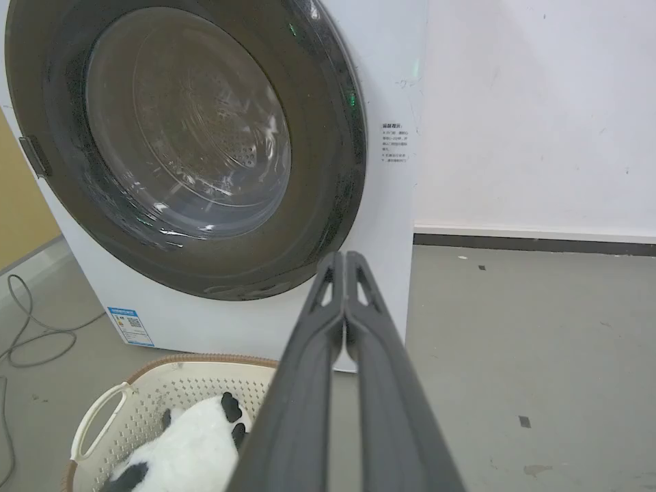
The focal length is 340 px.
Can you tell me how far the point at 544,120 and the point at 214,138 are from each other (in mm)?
782

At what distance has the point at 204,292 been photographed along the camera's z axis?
1.858ft

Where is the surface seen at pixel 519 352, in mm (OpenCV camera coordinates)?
(412, 230, 701)

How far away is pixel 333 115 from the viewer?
1.192ft

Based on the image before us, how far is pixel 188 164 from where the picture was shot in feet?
1.778

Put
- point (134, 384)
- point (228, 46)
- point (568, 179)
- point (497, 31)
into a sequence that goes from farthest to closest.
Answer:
point (568, 179)
point (497, 31)
point (134, 384)
point (228, 46)

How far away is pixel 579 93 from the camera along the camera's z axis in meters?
0.755

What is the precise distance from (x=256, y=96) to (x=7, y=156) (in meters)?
1.003

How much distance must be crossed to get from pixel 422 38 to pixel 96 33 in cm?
39.2

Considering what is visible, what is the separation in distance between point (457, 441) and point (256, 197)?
1.736ft

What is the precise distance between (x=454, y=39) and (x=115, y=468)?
1.038 metres

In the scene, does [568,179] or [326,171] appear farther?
[568,179]

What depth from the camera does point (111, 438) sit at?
0.491 m

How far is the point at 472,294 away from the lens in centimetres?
86.1

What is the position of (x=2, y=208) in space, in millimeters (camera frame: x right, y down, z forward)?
(-958, -112, 975)

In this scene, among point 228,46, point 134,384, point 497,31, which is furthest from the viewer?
point 497,31

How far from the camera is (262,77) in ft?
1.366

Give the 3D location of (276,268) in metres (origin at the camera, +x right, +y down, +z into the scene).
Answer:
(-0.077, 0.034, 0.504)

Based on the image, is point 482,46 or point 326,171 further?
point 482,46

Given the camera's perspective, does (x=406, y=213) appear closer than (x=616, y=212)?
Yes

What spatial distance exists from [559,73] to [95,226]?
100.7 centimetres

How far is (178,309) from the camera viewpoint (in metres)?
0.660

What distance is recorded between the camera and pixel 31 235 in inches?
41.84
